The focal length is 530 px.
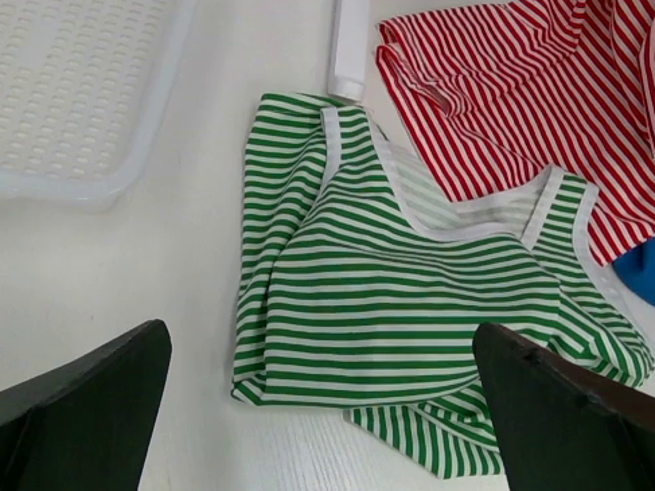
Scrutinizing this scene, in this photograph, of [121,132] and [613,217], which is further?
[613,217]

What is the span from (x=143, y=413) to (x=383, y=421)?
0.274m

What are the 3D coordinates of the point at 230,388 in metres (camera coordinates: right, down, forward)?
(-0.069, 0.101, 0.369)

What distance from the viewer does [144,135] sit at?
314 mm

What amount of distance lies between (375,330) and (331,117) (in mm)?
187

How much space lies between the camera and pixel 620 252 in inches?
17.86

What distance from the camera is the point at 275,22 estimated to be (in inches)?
19.80

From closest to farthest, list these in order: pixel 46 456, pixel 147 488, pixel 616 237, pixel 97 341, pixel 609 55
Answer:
pixel 46 456 → pixel 147 488 → pixel 97 341 → pixel 616 237 → pixel 609 55

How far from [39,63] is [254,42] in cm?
18.1

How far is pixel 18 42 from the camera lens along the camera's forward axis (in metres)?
0.429

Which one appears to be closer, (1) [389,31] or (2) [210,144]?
(2) [210,144]

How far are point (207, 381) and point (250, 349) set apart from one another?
4.1cm

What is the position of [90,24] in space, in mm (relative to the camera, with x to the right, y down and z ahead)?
(-201, -187, 450)

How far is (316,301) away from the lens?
0.358 meters

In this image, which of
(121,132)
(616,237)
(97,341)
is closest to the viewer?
(97,341)

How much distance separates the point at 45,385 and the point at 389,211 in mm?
323

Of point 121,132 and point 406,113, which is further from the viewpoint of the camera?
point 406,113

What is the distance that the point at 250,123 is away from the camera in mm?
455

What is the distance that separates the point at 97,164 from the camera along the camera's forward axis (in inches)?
15.97

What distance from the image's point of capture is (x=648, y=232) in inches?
17.62

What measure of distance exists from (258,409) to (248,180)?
0.586ft

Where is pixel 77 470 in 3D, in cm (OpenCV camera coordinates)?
(-4.5, 4.1, 9.3)

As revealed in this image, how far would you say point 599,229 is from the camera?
0.456 m
